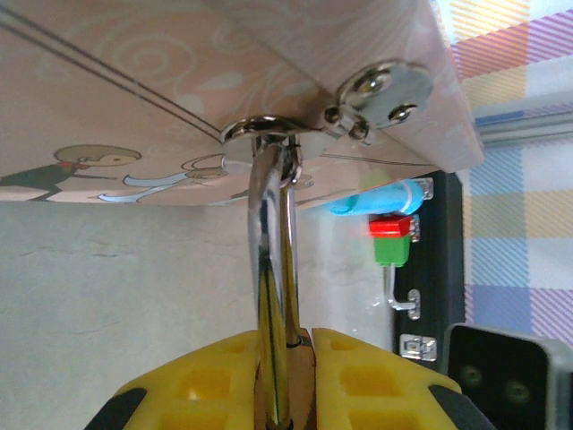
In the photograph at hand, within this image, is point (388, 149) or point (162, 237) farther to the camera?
point (162, 237)

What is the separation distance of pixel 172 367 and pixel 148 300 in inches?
3.19

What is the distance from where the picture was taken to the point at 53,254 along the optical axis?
114 millimetres

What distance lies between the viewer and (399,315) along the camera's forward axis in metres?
0.445

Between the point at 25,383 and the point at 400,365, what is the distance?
0.110 meters

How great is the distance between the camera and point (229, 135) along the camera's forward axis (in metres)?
0.074

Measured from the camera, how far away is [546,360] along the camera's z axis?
0.129m

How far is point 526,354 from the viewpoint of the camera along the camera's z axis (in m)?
0.134

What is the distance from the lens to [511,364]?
0.137m

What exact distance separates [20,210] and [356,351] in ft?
0.347

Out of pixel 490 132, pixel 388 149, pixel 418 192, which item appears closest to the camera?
pixel 388 149

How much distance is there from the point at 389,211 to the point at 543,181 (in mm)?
462

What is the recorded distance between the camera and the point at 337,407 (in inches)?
2.24

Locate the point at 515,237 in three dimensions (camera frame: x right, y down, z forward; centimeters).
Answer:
(42.3, 3.9, 63.0)

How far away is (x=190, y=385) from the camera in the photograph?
0.229 ft

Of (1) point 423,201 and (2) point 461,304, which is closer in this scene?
(1) point 423,201

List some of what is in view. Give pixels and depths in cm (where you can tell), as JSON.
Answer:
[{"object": "clasp", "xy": [256, 127], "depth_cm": 6.8}, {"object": "padlock", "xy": [271, 269], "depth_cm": 6.3}, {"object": "pink tin", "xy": [180, 90]}]

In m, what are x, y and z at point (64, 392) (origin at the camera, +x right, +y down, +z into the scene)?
(-0.072, 0.059, 0.115)
